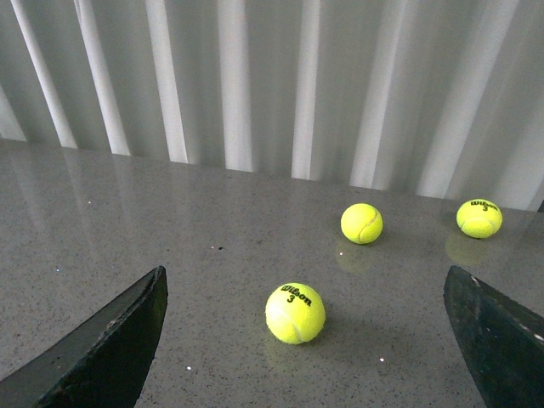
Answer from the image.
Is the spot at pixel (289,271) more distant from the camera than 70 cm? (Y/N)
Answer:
N
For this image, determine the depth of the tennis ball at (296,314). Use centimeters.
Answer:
36.1 cm
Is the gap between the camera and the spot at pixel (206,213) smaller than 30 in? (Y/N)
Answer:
Y
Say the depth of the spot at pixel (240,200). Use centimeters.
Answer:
67.1 cm
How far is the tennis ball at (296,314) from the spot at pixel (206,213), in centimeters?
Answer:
31.6 cm
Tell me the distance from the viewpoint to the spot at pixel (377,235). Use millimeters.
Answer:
548 mm
